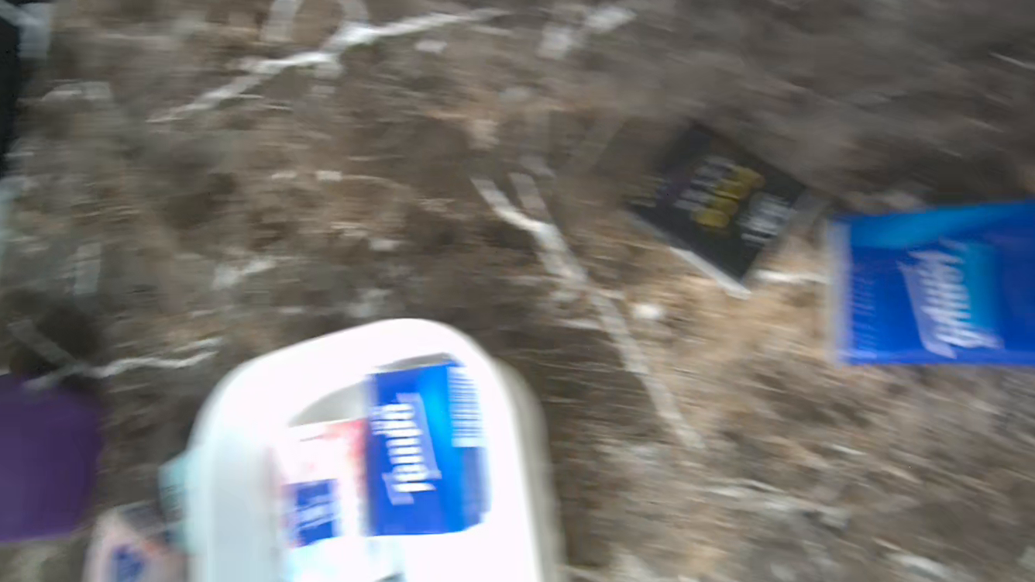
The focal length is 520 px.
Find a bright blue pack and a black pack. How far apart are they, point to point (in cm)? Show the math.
Bright blue pack: pixel (969, 285), depth ~ 17.8 cm
Black pack: pixel (713, 204), depth ~ 21.8 cm
Offset across the image ~ 8.1 cm
Depth offset = 21.8 - 17.8 = 4.0 cm
Straight-line distance = sqrt(offset across the image**2 + depth offset**2) = sqrt(8.1**2 + 4.0**2) = 9.0 cm
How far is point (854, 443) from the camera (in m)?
0.210
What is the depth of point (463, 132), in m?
0.291
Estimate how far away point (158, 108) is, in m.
0.389
